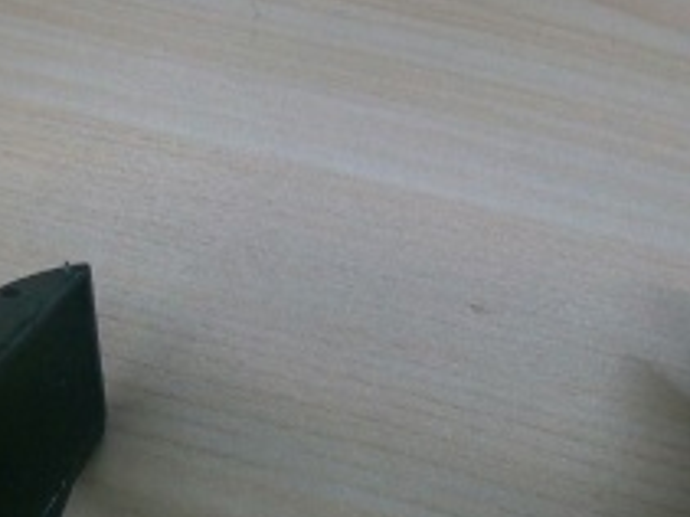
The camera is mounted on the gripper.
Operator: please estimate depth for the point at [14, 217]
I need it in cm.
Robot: The estimated depth of the point at [14, 217] from the camera is 11.5 centimetres.
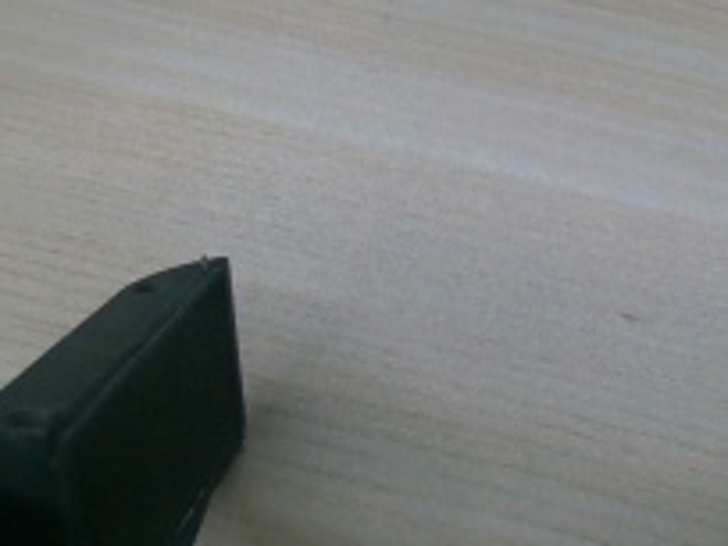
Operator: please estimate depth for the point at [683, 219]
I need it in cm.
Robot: The estimated depth of the point at [683, 219] from the camera is 11.0 centimetres.
